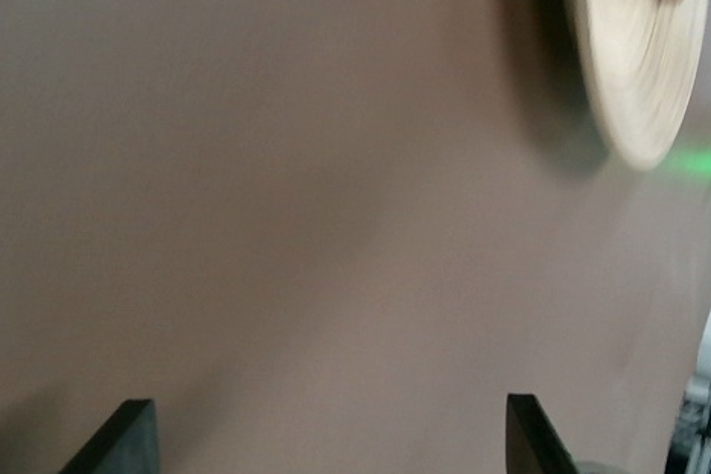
Prompt: Where's the plate at (638, 37) relative to the claw, left or right?
Response: right

Prompt: Give the along-axis distance from the fingertip plane to the plate at (638, 37). In millimetres, please. A rough figure will do. Leave out the unit.
Response: 310

